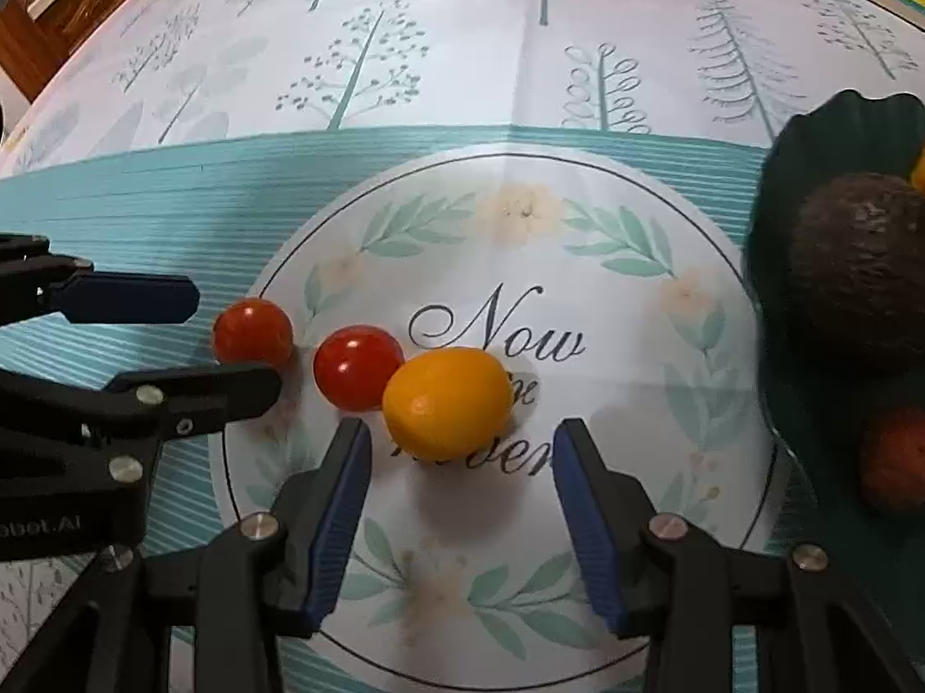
**What does the yellow fruit at <448, 403> measure across? Tell me briefly.**
Somewhere near 35 millimeters.

**Could you tell me how far apart the avocado at <875, 281> and the yellow fruit at <448, 403> really are? Answer in a sentence.**
It comes to 118 millimeters.

**From where this photo was taken, how far away is the avocado at <875, 281>? Tell me briefly.**
Around 95 millimeters.

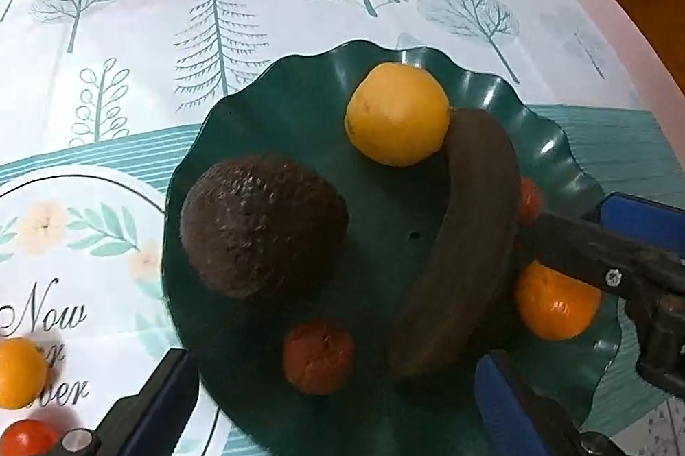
**What does the dark round avocado measure across? Tell me briefly.**
Somewhere near 65 millimeters.

**Could you tell me how far apart the dark green scalloped plate at <374, 441> and the dark round avocado at <263, 224> really are? Answer in a sentence.**
It comes to 102 millimeters.

**From where this photo was taken, how far away is the dark green scalloped plate? Tell me briefly.**
Around 166 millimeters.

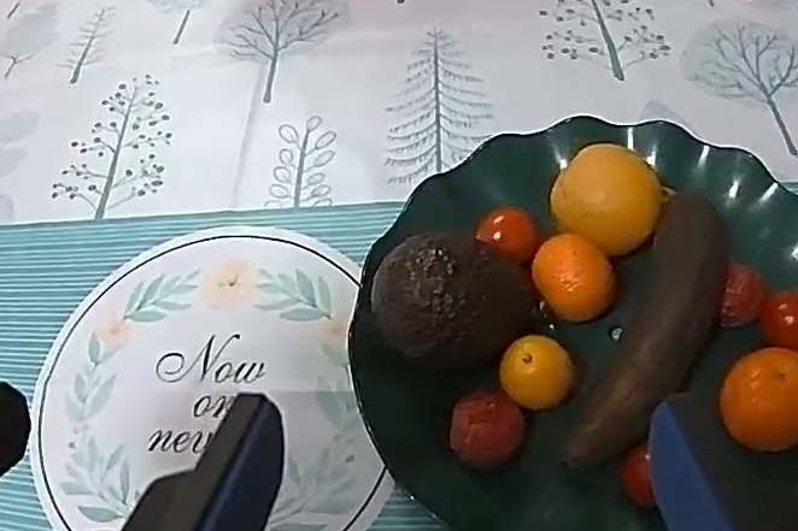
**What does the avocado at <452, 301> measure across? Tell me briefly.**
Somewhere near 69 millimeters.

**Could you tell me how far apart the avocado at <452, 301> and the dark green fruit bowl at <546, 519> really are? Answer in a sentence.**
It comes to 98 millimeters.

**From where this photo was taken, how far away is the avocado at <452, 301>? Tell me briefly.**
Around 297 millimeters.

